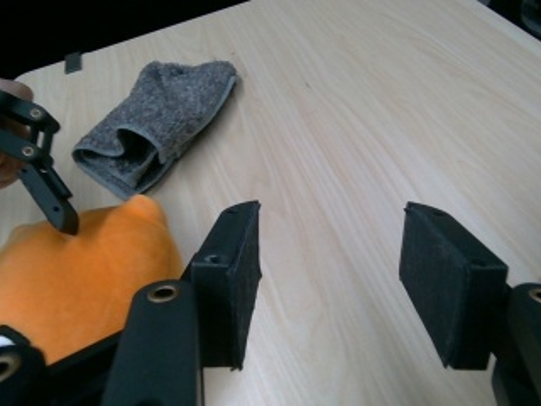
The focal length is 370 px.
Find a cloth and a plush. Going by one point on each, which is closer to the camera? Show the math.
Cloth: pixel (120, 139), depth ≈ 33.3 cm
Plush: pixel (60, 281), depth ≈ 18.6 cm
Depths: 18.6 < 33.3
Closer: plush
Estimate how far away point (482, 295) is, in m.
0.071
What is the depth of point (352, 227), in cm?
29.9
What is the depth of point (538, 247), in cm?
27.0
